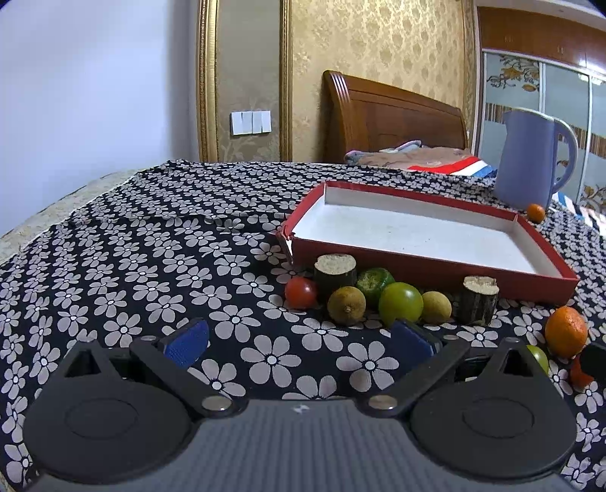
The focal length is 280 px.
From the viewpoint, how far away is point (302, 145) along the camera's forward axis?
1257 mm

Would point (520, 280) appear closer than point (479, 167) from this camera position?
Yes

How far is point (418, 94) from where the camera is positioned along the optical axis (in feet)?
5.418

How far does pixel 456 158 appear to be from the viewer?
5.127 feet

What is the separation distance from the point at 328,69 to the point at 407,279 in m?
1.327

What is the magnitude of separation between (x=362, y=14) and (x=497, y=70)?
2.620 m

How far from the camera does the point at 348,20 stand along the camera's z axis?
112.2 centimetres

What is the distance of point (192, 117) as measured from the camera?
0.900m

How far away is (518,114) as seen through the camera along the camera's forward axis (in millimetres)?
442

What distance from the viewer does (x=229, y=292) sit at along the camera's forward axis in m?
0.237

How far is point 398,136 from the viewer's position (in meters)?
1.537

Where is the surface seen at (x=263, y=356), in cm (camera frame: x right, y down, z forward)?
(-2.4, 6.7, 17.4)

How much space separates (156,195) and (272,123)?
0.752 m

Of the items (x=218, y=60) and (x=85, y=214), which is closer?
(x=85, y=214)

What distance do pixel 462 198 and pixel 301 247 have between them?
44.5 cm

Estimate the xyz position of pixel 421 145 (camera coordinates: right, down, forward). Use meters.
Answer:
(0.825, -0.728, 1.715)

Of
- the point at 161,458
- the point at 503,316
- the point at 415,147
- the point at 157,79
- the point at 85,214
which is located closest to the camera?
the point at 161,458

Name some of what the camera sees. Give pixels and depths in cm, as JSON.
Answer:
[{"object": "brown-green fruit", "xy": [345, 305], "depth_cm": 19.7}, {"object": "red tomato", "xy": [300, 292], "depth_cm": 21.8}, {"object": "green tomato", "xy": [400, 304], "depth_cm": 19.0}, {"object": "yellow fruit", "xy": [436, 307], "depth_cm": 19.8}, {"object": "shallow red box", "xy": [436, 267], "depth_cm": 22.2}, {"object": "wooden headboard", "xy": [394, 117], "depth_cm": 148.3}]
